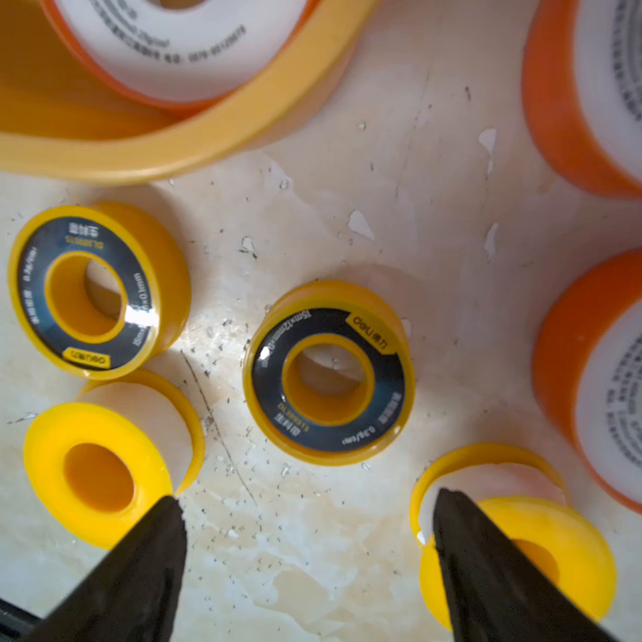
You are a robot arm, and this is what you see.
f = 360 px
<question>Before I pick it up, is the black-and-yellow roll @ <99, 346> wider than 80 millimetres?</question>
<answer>nope</answer>
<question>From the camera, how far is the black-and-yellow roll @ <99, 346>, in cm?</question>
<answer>around 12.2 centimetres</answer>
